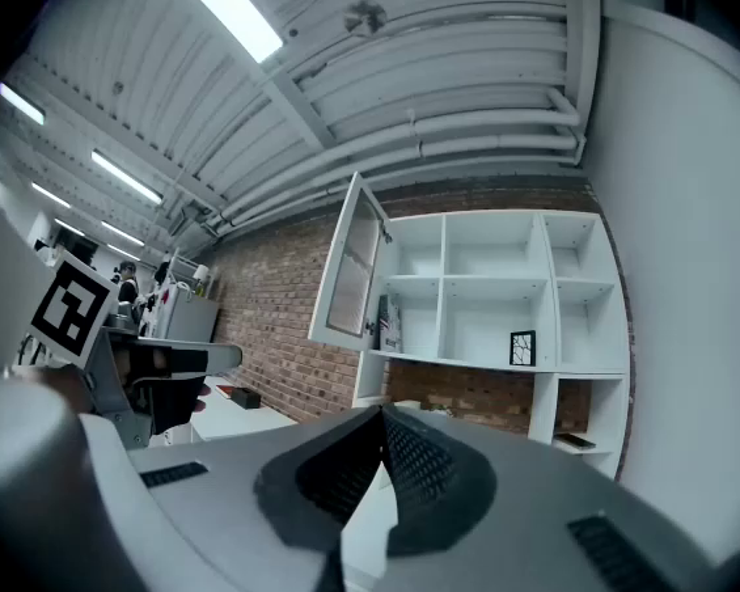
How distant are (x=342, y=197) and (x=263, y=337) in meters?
1.380

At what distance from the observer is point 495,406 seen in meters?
0.701

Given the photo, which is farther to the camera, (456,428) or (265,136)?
(265,136)

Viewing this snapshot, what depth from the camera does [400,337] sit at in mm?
926

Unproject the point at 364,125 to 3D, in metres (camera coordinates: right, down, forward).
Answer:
(-0.060, -1.342, 1.292)

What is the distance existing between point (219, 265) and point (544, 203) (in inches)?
141.87

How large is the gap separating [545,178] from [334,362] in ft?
6.040

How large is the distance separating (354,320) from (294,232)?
4.907ft

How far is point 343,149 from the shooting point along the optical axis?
1.187 metres

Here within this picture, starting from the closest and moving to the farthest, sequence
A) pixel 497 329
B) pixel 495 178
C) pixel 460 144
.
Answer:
1. pixel 497 329
2. pixel 460 144
3. pixel 495 178

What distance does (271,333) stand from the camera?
147.1 cm

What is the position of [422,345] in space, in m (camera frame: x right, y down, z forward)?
(0.246, 0.232, 0.892)

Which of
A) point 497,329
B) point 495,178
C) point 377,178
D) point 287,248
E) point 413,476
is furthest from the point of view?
point 287,248

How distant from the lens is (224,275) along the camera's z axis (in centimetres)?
227.7

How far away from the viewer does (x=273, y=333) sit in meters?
1.464

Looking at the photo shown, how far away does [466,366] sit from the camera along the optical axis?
582 millimetres

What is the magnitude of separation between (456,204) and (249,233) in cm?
243.2

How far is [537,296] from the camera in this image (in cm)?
63.9

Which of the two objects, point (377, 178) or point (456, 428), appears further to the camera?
point (377, 178)

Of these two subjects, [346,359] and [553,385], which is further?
[346,359]

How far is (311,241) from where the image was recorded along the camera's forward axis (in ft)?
5.393

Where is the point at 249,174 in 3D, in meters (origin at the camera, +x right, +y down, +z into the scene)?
(-1.385, -1.387, 1.906)

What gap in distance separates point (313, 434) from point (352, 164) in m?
1.592
